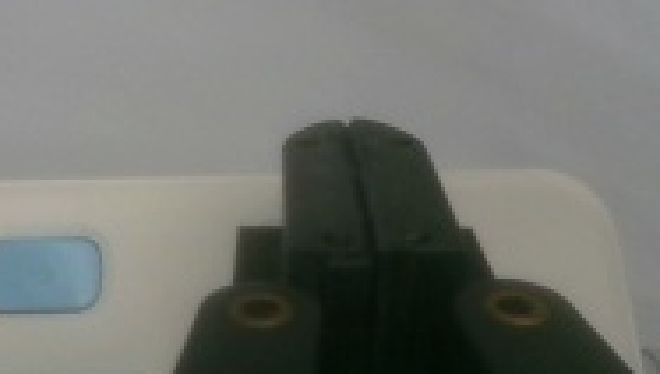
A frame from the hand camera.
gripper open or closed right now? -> Closed, or very nearly.
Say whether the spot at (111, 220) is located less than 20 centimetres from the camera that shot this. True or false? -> True.
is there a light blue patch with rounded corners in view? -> Yes, at the left edge.
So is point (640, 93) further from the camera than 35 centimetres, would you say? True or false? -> False.
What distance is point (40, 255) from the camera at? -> The camera's distance to point (40, 255) comes out to 11.7 centimetres.
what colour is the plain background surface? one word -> Grey
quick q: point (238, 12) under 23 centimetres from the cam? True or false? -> True.
